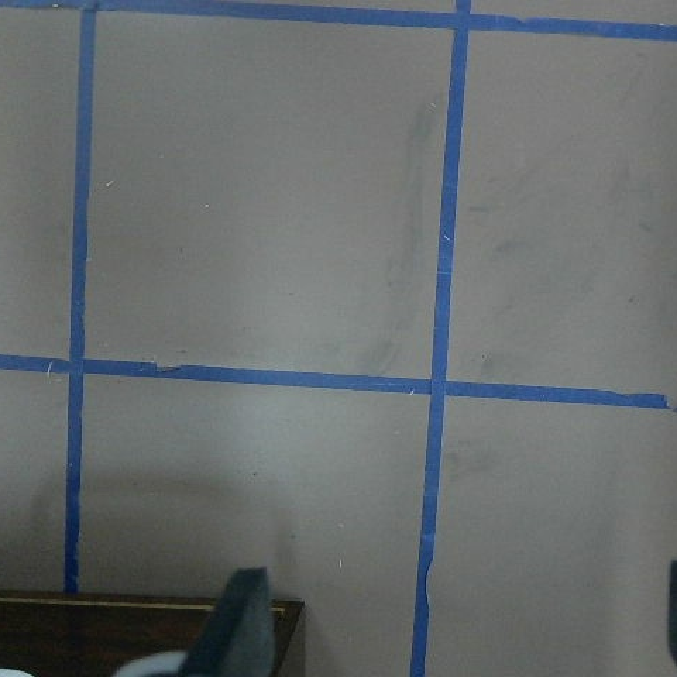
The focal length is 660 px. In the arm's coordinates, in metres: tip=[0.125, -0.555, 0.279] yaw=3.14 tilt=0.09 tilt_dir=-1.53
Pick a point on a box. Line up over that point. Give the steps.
Box: pixel (131, 622)
Going straight down, the gripper lands at: (439, 420)
Error right in the picture ≈ -0.200 m
Error up in the picture ≈ -0.122 m
Picture right, in the arm's axes = (cos(yaw), sin(yaw)) = (cos(3.14), sin(3.14)) = (-1.000, 0.002)
Picture up, in the arm's axes = (-sin(yaw), cos(yaw)) = (-0.002, -1.000)
Move = error right × picture right + error up × picture up = -0.200 × (-1.000, 0.002) + (-0.122) × (-0.002, -1.000) = (0.200, 0.122) m
Target = tip + move = (0.125, -0.555) + (0.200, 0.122) = (0.325, -0.433) m
Distance to move = √(0.200² + 0.122²) = 0.234 m
Lined up before moving (within 0.02 m)? 0.234 ≥ 0.02, so no
